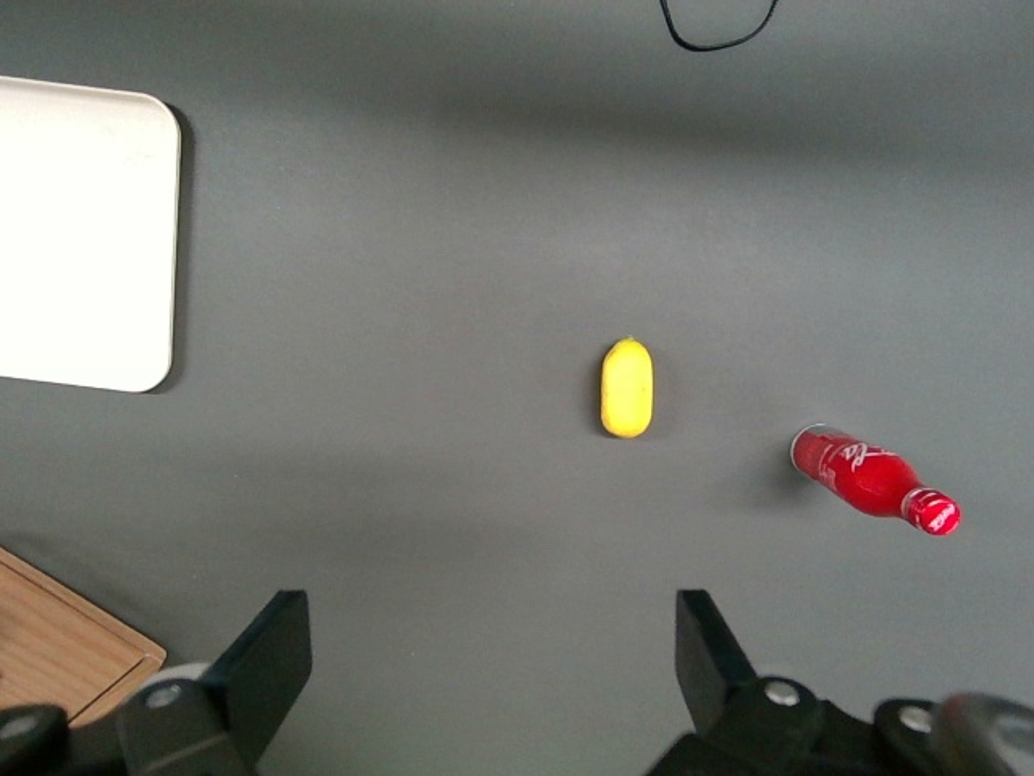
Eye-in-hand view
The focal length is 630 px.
Does the yellow lemon measure wider than 0.8 inches across? (yes/no)
yes
The yellow lemon length in inches? Roughly is fine. Don't use digits.
four inches
Wider than 5 inches? I mean the coke bottle. (yes/no)
no
I'd like the distance from the camera to the coke bottle. Measure in inches. Roughly is fine. Don't use digits.
eighteen inches
Find the depth of the cream tray. Measure in inches. Roughly is fine. Don't use digits.
twenty-two inches
Taking depth into account, what's the distance between the coke bottle located at x=873, y=480 and the yellow lemon located at x=627, y=388 in inches? Roughly is fine. Don't use digits.
eight inches
